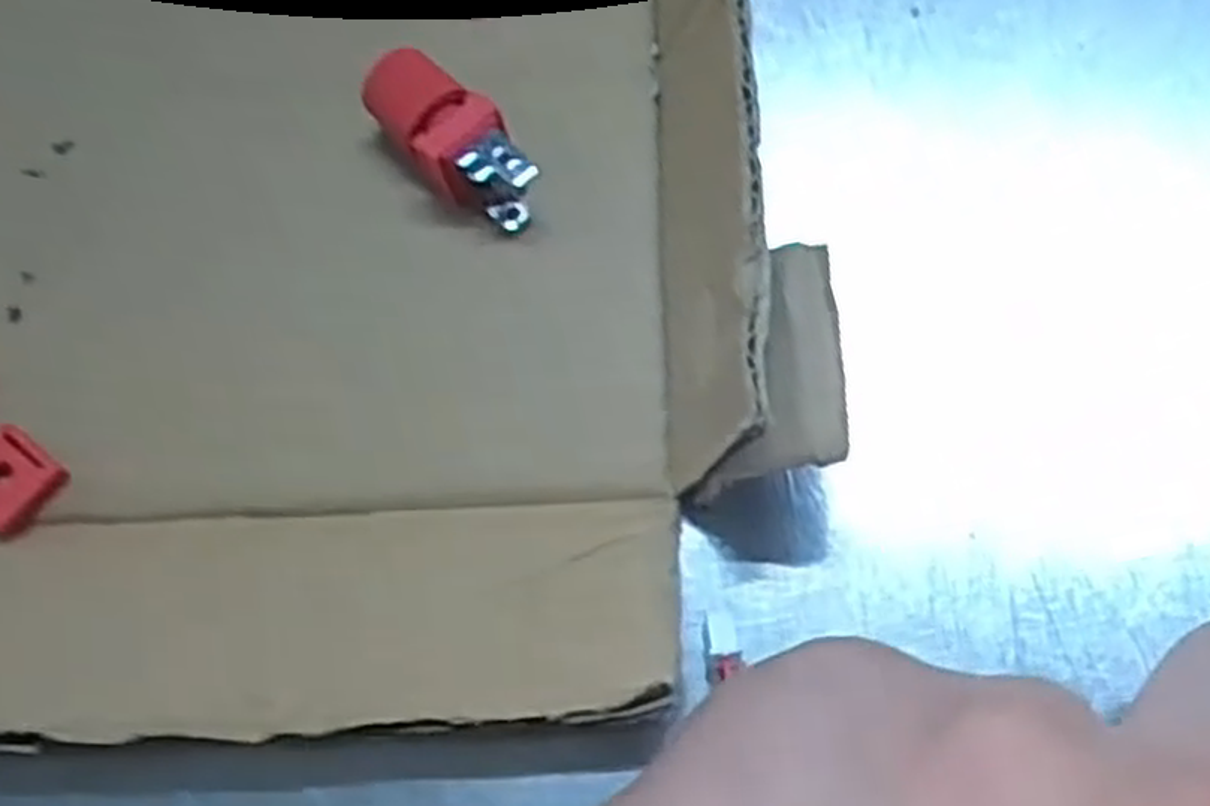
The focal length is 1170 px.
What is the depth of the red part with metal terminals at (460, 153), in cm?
19.2
